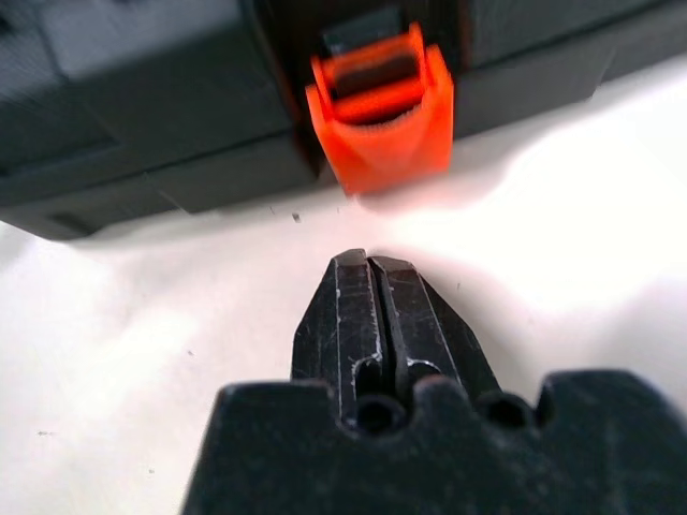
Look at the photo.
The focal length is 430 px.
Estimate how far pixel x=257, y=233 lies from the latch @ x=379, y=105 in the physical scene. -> I'd say 2.2 inches.
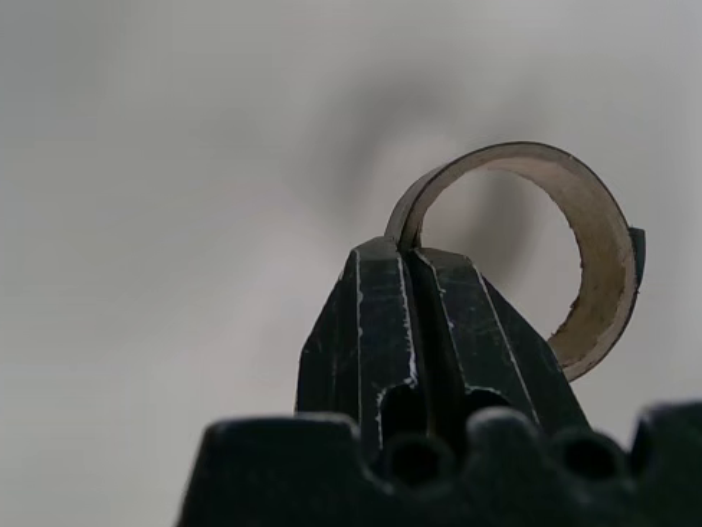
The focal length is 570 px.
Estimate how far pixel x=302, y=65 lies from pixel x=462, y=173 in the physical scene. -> I'd say 1.8 inches.
